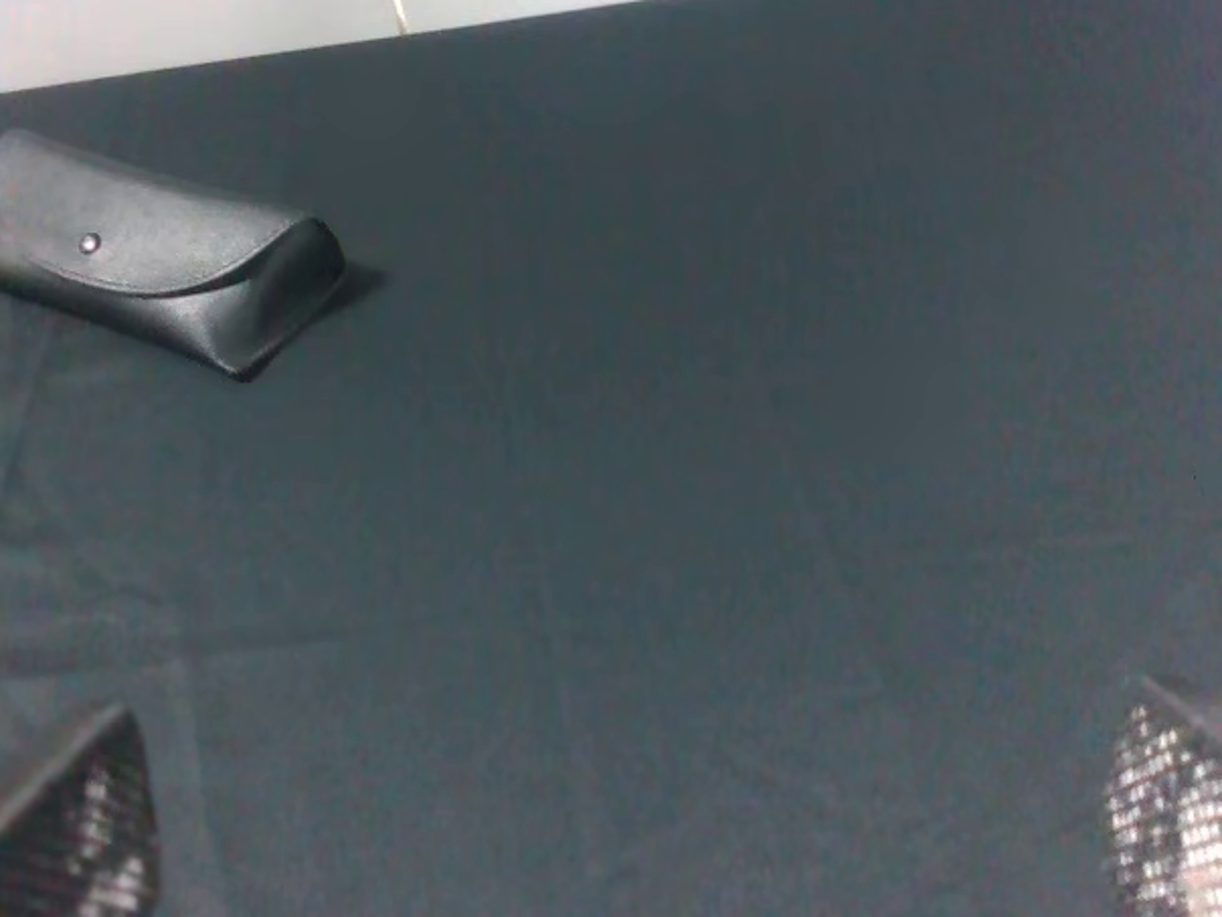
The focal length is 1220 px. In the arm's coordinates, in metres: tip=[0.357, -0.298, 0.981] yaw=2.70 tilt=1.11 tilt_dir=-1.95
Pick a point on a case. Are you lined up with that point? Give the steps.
Case: pixel (152, 254)
Going straight down, the gripper lands: below the picture
Gap right in the picture ~ -0.192 m
Gap up in the picture ~ 0.320 m
Picture right, in the arm's axes = (cos(yaw), sin(yaw)) = (cos(2.70), sin(2.70)) = (-0.904, 0.427)
Picture up, in the arm's axes = (-sin(yaw), cos(yaw)) = (-0.427, -0.904)
Move = gap right * picture right + gap up * picture up = -0.192 * (-0.904, 0.427) + 0.320 * (-0.427, -0.904) = (0.037, -0.371) m
Target = tip + move = (0.357, -0.298) + (0.037, -0.371) = (0.394, -0.669) m
Length of the move = sqrt(0.037**2 + (-0.371)**2) = 0.373 m
Lined up (within 0.02 m)? 0.373 >= 0.02, so no
